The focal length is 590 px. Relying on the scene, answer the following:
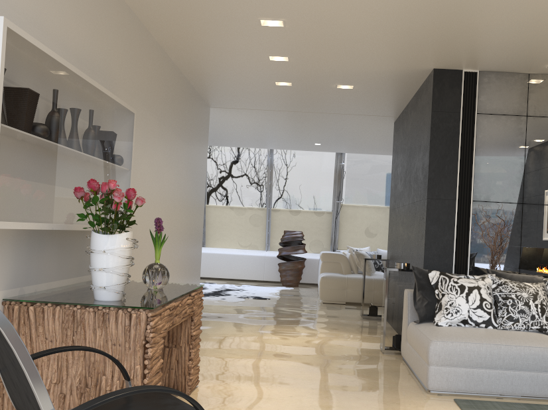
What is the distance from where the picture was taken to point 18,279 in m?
3.19

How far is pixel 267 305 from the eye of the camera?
932 cm

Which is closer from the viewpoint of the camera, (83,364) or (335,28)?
(83,364)

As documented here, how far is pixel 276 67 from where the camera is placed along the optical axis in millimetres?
6217

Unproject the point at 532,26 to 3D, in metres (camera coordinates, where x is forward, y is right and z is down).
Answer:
(4.59, 2.04, -1.41)

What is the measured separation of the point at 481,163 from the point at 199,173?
374 centimetres

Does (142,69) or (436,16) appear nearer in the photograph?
(436,16)

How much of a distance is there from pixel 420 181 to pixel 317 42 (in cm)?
189

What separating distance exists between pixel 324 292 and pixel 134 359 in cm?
718

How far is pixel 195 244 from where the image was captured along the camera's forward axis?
7.91 m

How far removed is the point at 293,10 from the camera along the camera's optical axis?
4.63 metres

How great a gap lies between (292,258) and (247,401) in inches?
366

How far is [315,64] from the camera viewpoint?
19.8 ft

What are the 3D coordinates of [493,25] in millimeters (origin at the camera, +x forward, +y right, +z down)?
(4630, 1736, -1423)

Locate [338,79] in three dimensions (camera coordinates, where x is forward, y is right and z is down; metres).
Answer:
(6.55, 0.72, -1.39)

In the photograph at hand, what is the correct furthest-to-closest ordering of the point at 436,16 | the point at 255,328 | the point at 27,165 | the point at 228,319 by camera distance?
the point at 228,319, the point at 255,328, the point at 436,16, the point at 27,165

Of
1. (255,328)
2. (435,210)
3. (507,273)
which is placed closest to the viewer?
(507,273)

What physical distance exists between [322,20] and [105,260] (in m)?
2.75

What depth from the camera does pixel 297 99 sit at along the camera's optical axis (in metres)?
7.64

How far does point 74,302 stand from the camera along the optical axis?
303 centimetres

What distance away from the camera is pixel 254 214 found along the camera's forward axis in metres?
13.8

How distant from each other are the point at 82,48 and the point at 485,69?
3857mm
